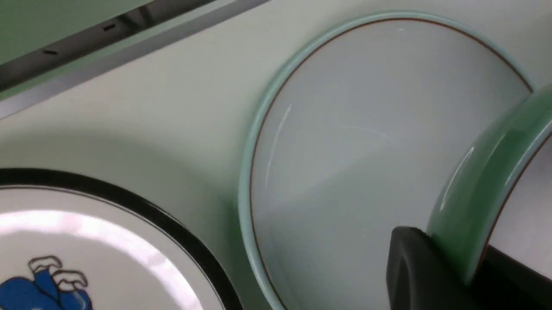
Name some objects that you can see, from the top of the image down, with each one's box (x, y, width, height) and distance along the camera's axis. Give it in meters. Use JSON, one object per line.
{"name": "white plate green rim", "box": [238, 11, 297, 299], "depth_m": 0.198}
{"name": "white plate black rim", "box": [0, 168, 243, 142], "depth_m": 0.166}

